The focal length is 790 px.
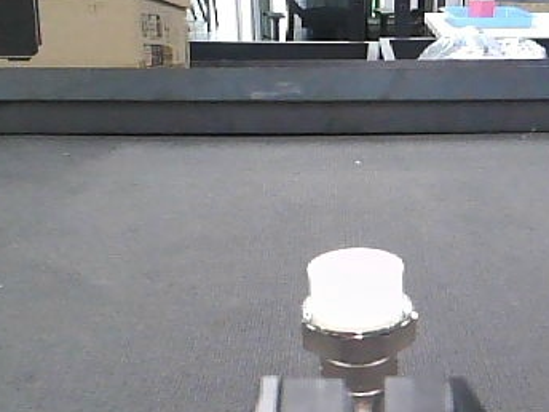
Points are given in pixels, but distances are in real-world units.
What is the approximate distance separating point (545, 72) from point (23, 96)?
1.886 ft

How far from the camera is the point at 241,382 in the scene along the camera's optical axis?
0.426m

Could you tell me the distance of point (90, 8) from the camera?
896mm

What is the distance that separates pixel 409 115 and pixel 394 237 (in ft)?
1.017

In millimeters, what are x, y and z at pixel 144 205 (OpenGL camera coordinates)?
(-110, 0, -696)

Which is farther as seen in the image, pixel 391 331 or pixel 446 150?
pixel 446 150

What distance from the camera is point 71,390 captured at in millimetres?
431

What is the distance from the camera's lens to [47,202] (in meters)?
0.717

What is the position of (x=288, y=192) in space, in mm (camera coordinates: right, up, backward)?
(12, 12, -713)

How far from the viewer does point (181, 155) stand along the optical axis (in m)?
0.838

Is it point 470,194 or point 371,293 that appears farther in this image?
point 470,194

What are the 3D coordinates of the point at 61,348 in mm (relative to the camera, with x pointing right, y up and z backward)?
(-122, -83, -473)

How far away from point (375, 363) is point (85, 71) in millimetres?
698

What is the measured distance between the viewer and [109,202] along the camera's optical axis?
0.709 metres

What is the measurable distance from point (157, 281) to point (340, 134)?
0.391 metres

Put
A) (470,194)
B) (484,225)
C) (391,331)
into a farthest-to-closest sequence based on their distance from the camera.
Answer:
(470,194), (484,225), (391,331)

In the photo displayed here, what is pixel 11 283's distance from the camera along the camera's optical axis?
0.560 meters

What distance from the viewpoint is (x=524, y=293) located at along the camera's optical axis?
503mm

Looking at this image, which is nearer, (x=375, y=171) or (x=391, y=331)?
(x=391, y=331)

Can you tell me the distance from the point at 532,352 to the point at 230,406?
0.557 ft

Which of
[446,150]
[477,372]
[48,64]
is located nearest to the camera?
[477,372]

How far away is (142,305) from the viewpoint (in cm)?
51.9

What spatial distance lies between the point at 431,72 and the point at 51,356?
0.557 metres
